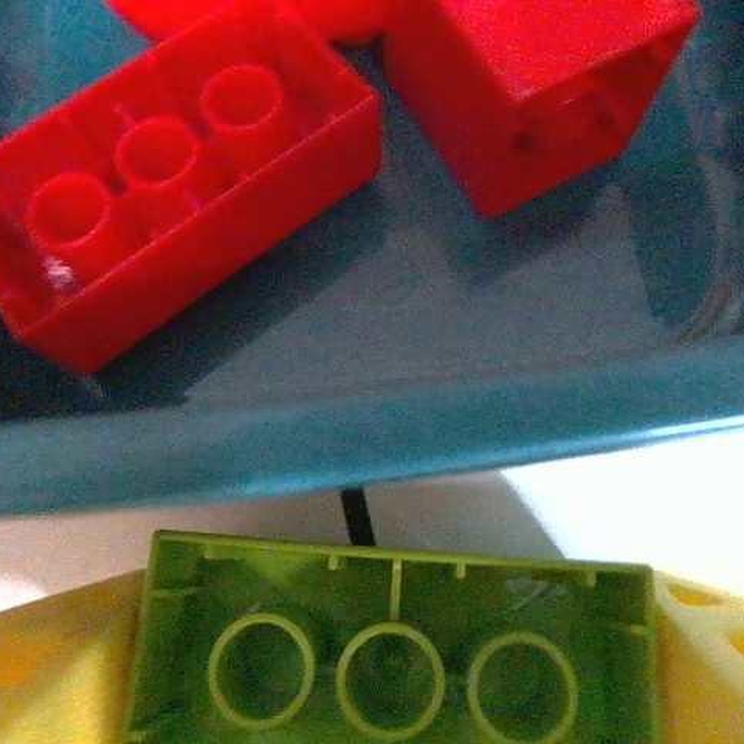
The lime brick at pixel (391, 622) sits 2.1 centimetres from the gripper's fingertips.
